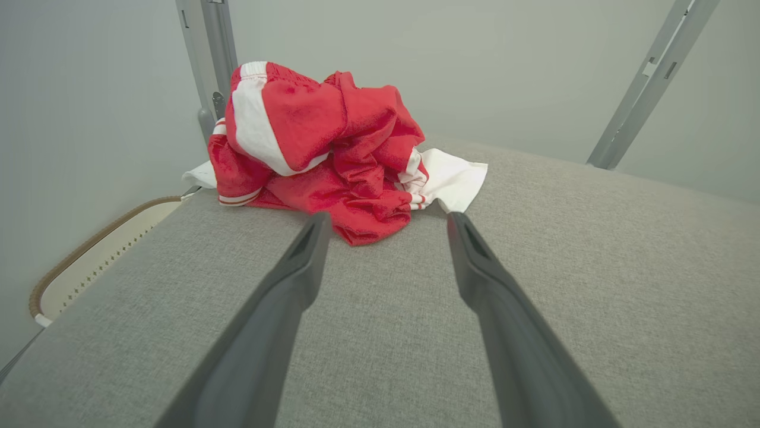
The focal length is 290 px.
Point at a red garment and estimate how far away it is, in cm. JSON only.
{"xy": [312, 152], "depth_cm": 23.4}
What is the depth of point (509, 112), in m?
0.703
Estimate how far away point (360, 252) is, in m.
0.248
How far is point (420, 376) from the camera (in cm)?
18.1
